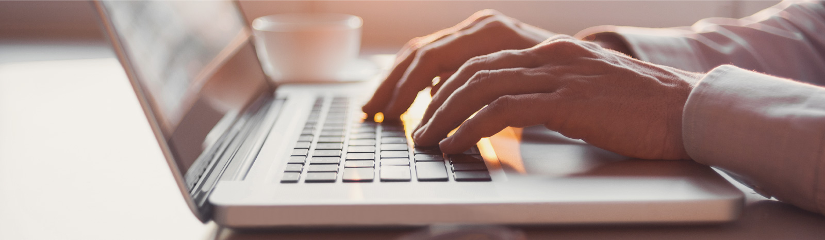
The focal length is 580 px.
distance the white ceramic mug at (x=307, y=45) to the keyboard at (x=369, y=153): 22.6 centimeters.
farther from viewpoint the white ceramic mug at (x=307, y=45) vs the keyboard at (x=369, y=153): The white ceramic mug.
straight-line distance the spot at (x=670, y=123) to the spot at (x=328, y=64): 29.8 centimeters.
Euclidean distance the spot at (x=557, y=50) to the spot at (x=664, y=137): 7.3 centimeters.
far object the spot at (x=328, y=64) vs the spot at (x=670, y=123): The spot at (x=328, y=64).
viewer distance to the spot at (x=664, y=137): 27.2 centimeters.
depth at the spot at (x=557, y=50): 31.3 centimeters.
